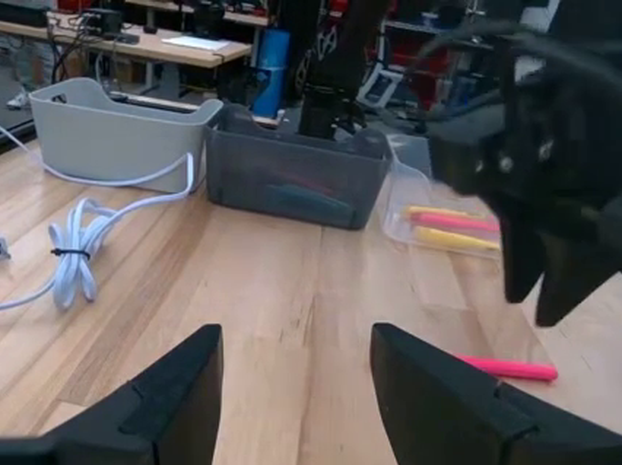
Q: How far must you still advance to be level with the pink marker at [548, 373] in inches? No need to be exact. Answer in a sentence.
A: The along-axis distance from the fingertips to the pink marker at [548, 373] works out to 8 in.
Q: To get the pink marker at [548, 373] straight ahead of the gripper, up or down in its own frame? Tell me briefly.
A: Go down.
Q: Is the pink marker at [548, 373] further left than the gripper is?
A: No.
